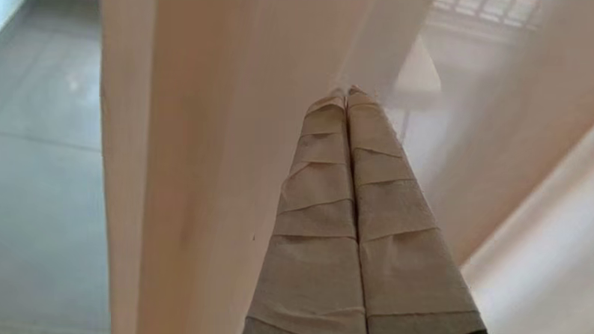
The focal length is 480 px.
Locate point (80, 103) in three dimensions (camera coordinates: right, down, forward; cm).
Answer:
(-69.5, -20.3, 154.8)

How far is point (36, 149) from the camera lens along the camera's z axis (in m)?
1.43

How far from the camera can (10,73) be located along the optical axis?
1.55 meters

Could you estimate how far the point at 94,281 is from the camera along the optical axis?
1.24 metres

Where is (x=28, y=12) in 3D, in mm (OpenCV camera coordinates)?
(-964, -554, 1697)

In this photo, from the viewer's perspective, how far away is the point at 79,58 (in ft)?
5.39

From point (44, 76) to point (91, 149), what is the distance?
342 mm

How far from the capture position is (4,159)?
1386 millimetres

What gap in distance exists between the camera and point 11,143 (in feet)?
4.66

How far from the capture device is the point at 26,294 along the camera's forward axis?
47.64 inches

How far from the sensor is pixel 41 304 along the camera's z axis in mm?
1202

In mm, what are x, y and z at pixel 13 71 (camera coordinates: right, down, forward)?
(-922, -310, 1555)

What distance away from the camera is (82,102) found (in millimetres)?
1550
